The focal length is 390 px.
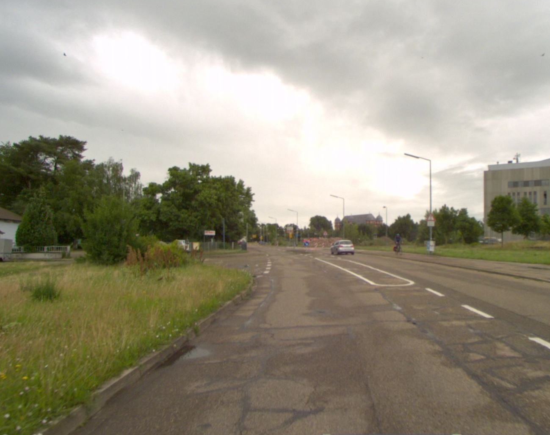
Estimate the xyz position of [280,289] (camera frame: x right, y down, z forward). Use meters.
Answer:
(0.30, 2.50, 13.39)

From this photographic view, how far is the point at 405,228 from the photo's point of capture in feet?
231

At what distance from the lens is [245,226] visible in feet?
194

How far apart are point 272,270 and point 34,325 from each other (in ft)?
51.4

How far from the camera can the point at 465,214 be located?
66874 millimetres

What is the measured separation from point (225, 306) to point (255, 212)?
70317mm

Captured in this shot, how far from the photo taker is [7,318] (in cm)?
712

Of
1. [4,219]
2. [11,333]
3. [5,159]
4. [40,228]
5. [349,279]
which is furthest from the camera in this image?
[5,159]

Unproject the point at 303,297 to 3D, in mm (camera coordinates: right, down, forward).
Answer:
(899, 2323, 11038)

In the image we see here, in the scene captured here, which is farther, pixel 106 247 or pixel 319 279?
pixel 106 247

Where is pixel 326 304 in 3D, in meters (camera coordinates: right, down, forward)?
(1.39, 2.24, 9.67)

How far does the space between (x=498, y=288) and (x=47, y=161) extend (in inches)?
3279

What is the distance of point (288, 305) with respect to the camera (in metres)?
9.86

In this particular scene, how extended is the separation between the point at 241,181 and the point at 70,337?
70.4 m

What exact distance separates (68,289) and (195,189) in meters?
31.4

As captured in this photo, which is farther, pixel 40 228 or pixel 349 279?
pixel 40 228

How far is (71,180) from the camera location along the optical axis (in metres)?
68.0

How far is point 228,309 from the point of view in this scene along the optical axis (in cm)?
890

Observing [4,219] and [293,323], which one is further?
[4,219]

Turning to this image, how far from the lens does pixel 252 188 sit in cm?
7894

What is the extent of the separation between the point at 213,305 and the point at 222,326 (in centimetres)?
99

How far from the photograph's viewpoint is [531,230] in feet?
195

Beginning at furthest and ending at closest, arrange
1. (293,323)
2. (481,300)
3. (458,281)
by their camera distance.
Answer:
(458,281), (481,300), (293,323)
